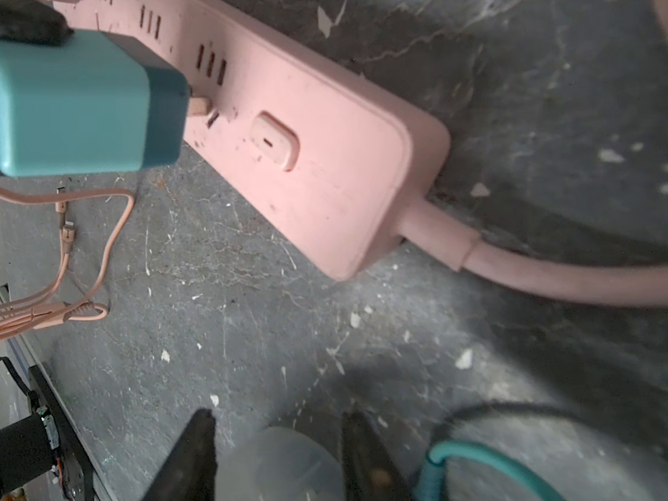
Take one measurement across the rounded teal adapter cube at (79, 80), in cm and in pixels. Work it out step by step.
Real span ≈ 3.6 cm
Endpoints: (77, 31), (85, 172)
Span in pixels = √((85 − 77)² + (172 − 31)²) = 141 px
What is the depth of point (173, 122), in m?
0.103
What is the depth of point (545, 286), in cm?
8.7
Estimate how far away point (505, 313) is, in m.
0.102
